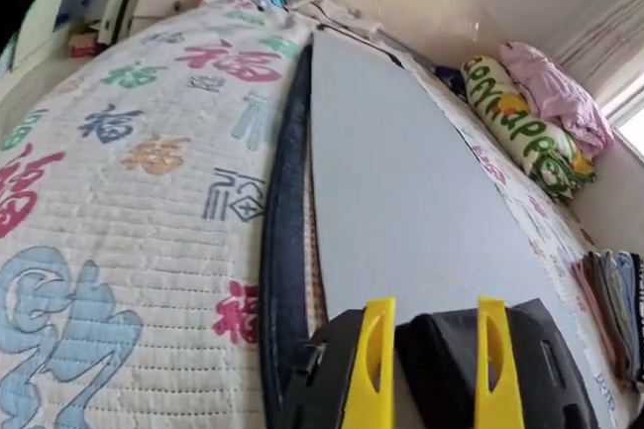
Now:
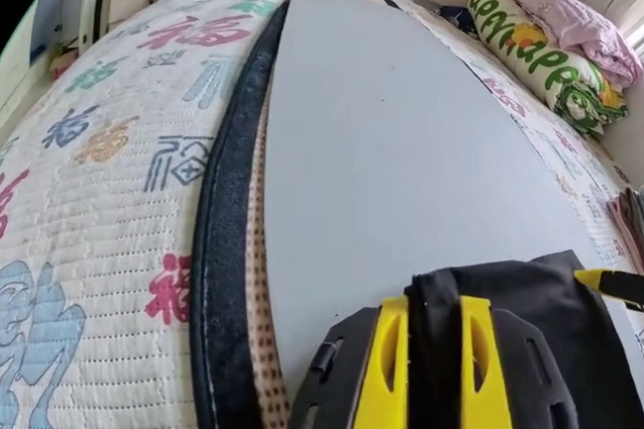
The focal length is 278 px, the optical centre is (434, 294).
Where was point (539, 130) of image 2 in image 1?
[516, 197]
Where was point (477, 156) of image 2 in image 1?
[470, 224]
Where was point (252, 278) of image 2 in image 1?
[312, 313]
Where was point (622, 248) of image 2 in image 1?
[584, 304]
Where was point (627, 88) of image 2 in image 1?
[597, 156]
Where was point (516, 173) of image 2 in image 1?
[500, 240]
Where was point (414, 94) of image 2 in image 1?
[421, 163]
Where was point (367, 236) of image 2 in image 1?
[397, 288]
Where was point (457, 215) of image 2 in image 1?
[458, 276]
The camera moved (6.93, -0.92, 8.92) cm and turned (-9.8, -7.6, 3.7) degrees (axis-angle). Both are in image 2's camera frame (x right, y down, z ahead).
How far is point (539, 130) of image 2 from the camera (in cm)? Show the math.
Same point in image 1: (516, 197)
Lens distortion: too large to triangulate
Estimated depth ≈ 93.8 cm
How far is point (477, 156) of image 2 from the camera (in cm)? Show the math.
Same point in image 1: (470, 224)
Lens distortion: too large to triangulate
Estimated depth ≈ 49.7 cm
